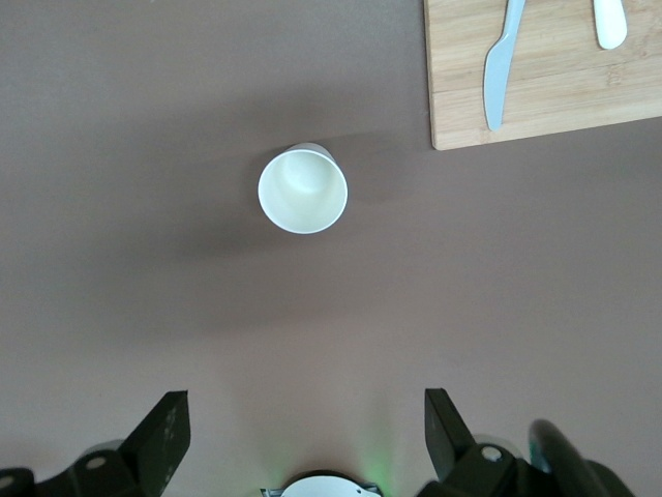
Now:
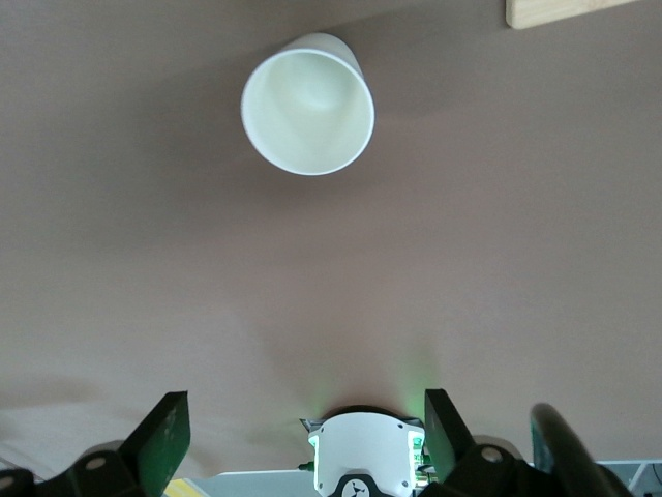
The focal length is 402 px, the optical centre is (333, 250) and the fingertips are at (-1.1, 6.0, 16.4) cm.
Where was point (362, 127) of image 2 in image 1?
[338, 203]
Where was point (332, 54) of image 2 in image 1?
[323, 154]
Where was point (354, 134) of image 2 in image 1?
[332, 207]
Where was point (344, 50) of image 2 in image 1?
[328, 154]
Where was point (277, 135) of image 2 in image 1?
[277, 205]
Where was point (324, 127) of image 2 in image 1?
[309, 204]
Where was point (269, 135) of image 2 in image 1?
[272, 203]
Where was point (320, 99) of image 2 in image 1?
[307, 186]
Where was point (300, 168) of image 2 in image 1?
[292, 227]
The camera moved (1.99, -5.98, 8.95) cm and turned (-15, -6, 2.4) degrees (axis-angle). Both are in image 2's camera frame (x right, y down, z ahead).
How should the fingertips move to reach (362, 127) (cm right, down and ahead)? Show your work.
Match in image 1: (338, 203)
Lens distortion: small
Without the rotation = (338, 203) rotated by (15, 6, -2.4) degrees = (378, 88)
Parallax in y = 88 - 127 = -39 px
Pixels from centre = 88 - 250 = -162 px
Depth = (focal length * move down - pixels from centre * move ahead) / parallax = (402 * (-5.98) - (-162) * 8.95) / (-39) = (-2403.96 - (-1449.9)) / (-39) = -954.06 / (-39) = 24.5 cm
Right of the camera = (x - centre x) * depth / focal length = (362 - 333) * 24.5 / 402 = 1.8 cm
Down from the camera = (y - centre y) * depth / focal length = (127 - 250) * 24.5 / 402 = -7.5 cm
From the fingertips = (right, down, depth) - fingertips = (1.8, -7.5, 24.5) - (-1.1, 6.0, 16.4) = (2.9, -13.5, 8.1) cm
Would closing now pinch that exact spot? no
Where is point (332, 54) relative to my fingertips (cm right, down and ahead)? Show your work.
Match in image 1: (323, 154)
Lens distortion: small
Without the rotation = (323, 154) rotated by (15, 6, -2.4) degrees = (360, 32)
Parallax in x = 360 - 332 = 28 px
Pixels from centre = 360 - 333 = 27 px
Depth = (focal length * move right - pixels from centre * move ahead) / parallax = (402 * 1.99 - 27 * 8.95) / 28 = (799.98 - 241.65) / 28 = 558.33 / 28 = 19.9 cm
Right of the camera = (x - centre x) * depth / focal length = (332 - 333) * 19.9 / 402 = 0.0 cm
Down from the camera = (y - centre y) * depth / focal length = (54 - 250) * 19.9 / 402 = -9.7 cm
From the fingertips = (right, down, depth) - fingertips = (0.0, -9.7, 19.9) - (-1.1, 6.0, 16.4) = (1.1, -15.7, 3.5) cm
Would closing now pinch that exact spot? no
